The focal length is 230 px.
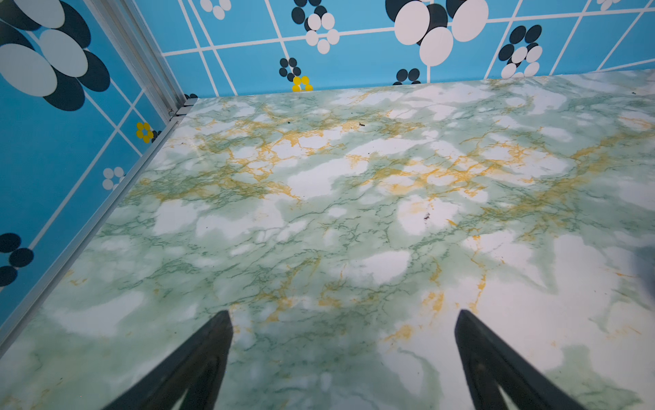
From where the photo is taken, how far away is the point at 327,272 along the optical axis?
18.6 cm

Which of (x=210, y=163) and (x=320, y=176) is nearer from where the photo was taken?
(x=320, y=176)

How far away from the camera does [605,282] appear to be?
0.169 m

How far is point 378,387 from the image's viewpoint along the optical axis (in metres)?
0.138

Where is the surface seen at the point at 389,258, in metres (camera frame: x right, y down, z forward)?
(0.040, 0.053, 0.191)

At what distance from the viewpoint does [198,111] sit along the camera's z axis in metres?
0.362

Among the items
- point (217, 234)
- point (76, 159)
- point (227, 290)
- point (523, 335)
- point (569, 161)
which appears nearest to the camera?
point (523, 335)

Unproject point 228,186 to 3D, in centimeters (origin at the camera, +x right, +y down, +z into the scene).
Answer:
(-12.7, -0.4, 25.5)

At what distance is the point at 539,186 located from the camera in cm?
23.1

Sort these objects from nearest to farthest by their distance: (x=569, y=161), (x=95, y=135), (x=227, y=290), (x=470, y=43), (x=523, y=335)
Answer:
1. (x=523, y=335)
2. (x=227, y=290)
3. (x=569, y=161)
4. (x=95, y=135)
5. (x=470, y=43)

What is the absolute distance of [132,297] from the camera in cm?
18.1

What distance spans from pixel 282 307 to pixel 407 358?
91 mm

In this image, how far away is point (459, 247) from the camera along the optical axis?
0.193 m

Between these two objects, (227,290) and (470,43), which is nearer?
(227,290)

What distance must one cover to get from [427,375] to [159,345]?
0.180m

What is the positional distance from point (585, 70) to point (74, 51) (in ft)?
2.602

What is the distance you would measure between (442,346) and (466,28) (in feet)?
1.408

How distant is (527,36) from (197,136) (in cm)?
54.3

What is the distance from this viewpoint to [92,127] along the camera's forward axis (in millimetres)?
302

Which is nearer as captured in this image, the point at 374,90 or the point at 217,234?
the point at 217,234

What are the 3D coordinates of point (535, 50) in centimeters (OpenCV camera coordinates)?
(33.4, -22.6, 39.7)

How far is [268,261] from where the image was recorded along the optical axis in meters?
0.195

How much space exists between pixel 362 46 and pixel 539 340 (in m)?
0.405
